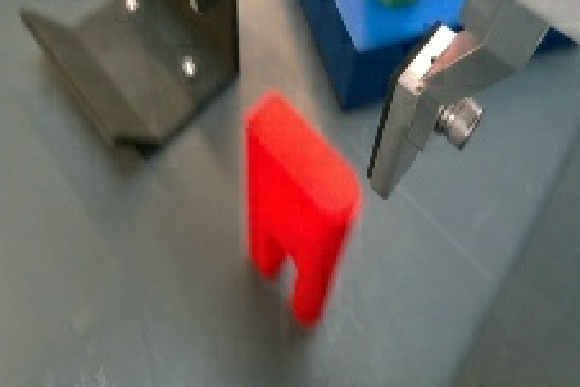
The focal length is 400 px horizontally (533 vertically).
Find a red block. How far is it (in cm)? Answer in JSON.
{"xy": [304, 198], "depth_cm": 15.7}
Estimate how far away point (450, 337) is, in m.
0.231
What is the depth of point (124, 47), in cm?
31.3
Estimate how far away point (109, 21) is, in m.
0.325
